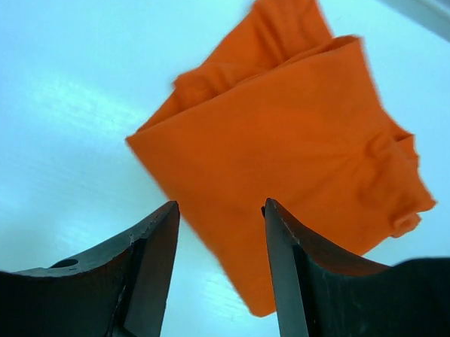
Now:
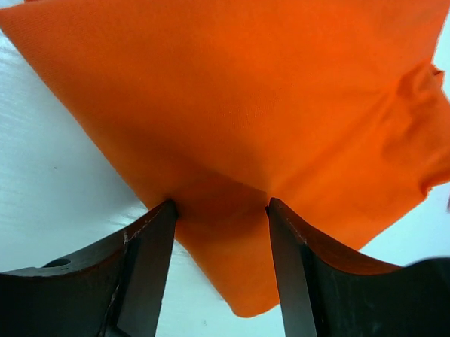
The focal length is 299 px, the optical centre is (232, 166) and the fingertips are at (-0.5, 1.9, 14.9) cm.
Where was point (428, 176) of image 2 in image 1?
[392, 213]
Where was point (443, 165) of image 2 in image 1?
[400, 204]
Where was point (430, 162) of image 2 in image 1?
[391, 202]
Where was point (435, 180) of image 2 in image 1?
[398, 215]
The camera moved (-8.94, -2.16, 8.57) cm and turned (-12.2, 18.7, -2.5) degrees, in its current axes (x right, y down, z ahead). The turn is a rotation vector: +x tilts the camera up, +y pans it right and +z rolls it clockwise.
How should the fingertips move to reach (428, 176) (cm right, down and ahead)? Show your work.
Match in image 1: (392, 213)
Lens distortion: small
Without the rotation = (392, 213) rotated by (12.2, -18.7, 2.5) degrees = (280, 151)
Shift in x = 280 - 428 = -148 px
Pixels from centre = 280 - 232 = 48 px
Depth = (focal length · move right - pixels from centre · move ahead) / shift = (299 · (-8.94) - 48 · 8.57) / (-148) = (-2673.06 - 411.36) / (-148) = -3084.42 / (-148) = 20.8 cm
Right of the camera ≈ 13.8 cm
Down from the camera ≈ 0.7 cm
Offset = (right, down, depth) - fingertips = (13.8, 0.7, 20.8) - (-0.5, 1.9, 14.9) = (14.3, -1.2, 5.9) cm
Between the fingers? no
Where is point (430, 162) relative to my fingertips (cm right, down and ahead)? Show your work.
Match in image 1: (391, 202)
Lens distortion: small
Without the rotation = (391, 202) rotated by (12.2, -18.7, 2.5) degrees = (280, 141)
Shift in x = 280 - 430 = -150 px
Pixels from centre = 280 - 232 = 48 px
Depth = (focal length · move right - pixels from centre · move ahead) / shift = (299 · (-8.94) - 48 · 8.57) / (-150) = (-2673.06 - 411.36) / (-150) = -3084.42 / (-150) = 20.6 cm
Right of the camera ≈ 13.9 cm
Down from the camera ≈ -0.3 cm
Offset = (right, down, depth) - fingertips = (13.9, -0.3, 20.6) - (-0.5, 1.9, 14.9) = (14.4, -2.2, 5.7) cm
Between the fingers? no
